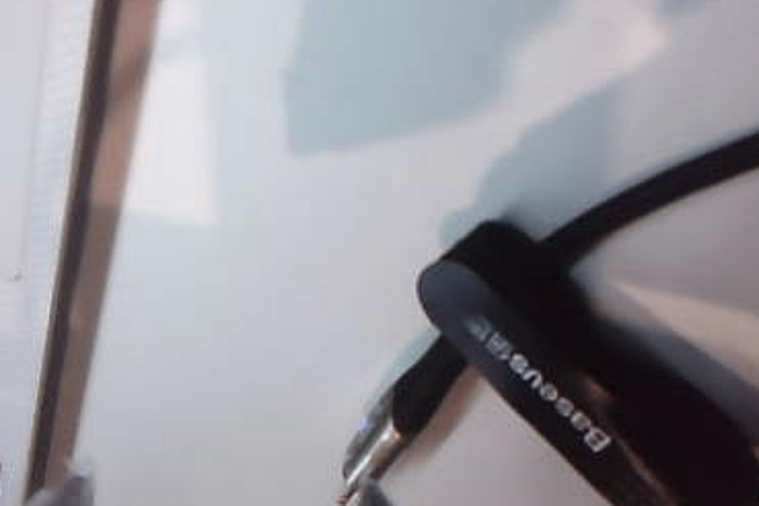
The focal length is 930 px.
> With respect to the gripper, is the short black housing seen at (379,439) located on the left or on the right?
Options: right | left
right
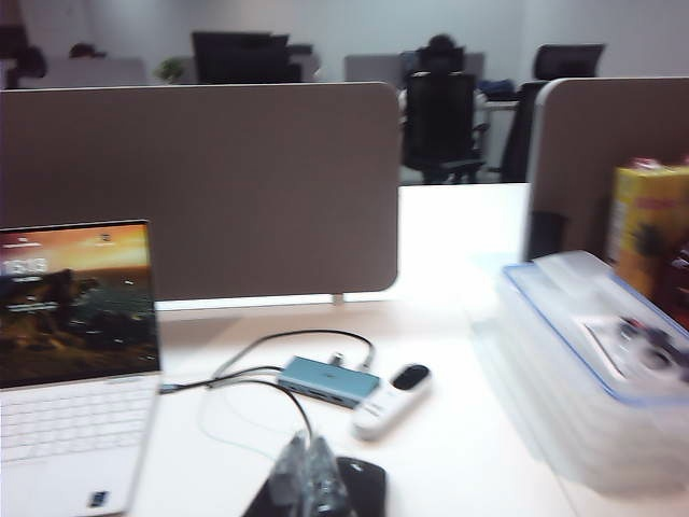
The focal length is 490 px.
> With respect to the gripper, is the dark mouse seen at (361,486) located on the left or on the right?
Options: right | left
right
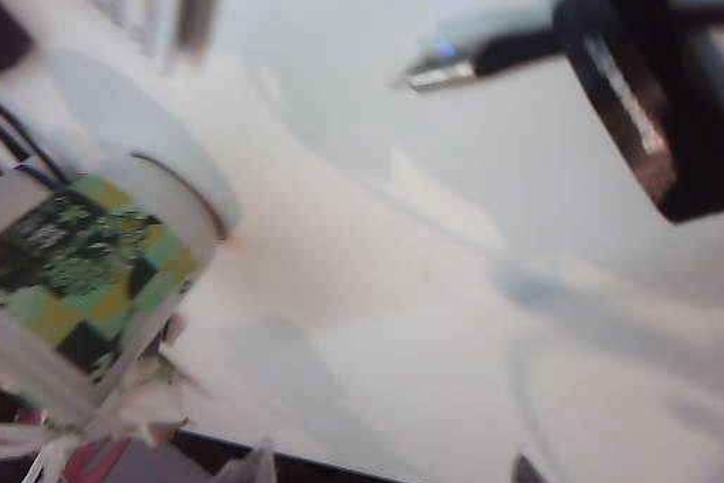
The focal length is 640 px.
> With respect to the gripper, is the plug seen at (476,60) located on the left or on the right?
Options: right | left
right
